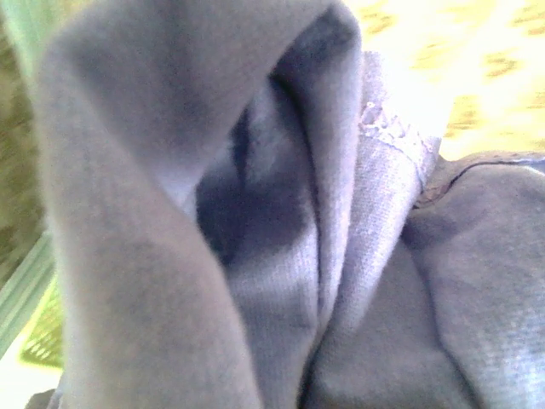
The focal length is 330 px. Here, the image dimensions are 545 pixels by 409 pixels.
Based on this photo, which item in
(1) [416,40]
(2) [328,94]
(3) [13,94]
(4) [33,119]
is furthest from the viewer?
(4) [33,119]

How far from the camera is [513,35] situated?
0.32 metres

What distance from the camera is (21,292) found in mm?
458

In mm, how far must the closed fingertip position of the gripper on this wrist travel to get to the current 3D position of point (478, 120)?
413

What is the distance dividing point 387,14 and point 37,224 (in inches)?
22.33

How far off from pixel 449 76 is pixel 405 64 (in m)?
0.05

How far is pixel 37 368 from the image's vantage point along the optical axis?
328mm

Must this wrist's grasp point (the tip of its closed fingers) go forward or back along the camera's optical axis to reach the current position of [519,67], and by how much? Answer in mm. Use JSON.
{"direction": "forward", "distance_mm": 250}

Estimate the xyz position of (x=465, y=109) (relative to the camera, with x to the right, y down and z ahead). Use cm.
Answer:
(22.5, -11.3, 38.9)

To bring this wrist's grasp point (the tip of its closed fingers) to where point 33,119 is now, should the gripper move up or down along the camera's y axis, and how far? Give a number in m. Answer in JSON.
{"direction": "up", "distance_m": 0.148}

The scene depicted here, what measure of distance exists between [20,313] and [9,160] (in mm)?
202

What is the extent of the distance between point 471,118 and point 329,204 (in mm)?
408

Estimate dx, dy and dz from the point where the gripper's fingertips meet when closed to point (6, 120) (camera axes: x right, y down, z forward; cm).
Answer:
(-32.7, -13.6, 30.3)

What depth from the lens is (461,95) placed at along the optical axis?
37.8 centimetres

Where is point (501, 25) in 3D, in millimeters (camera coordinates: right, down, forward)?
(218, -174, 318)

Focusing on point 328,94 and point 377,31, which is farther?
point 377,31

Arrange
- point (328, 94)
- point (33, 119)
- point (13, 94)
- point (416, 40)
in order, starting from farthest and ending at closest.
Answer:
1. point (33, 119)
2. point (13, 94)
3. point (416, 40)
4. point (328, 94)

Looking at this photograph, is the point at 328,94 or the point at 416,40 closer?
the point at 328,94

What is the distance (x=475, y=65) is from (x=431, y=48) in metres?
0.05

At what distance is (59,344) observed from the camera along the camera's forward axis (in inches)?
14.54

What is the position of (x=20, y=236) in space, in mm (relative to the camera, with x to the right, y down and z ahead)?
(-376, 46, 482)

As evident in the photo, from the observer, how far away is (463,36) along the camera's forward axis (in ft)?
1.08

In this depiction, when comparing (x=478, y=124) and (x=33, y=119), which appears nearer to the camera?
(x=478, y=124)

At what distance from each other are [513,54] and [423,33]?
0.308 feet

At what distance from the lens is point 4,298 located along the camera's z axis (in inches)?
17.66

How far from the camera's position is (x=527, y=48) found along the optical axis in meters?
0.33

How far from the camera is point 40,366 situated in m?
0.33
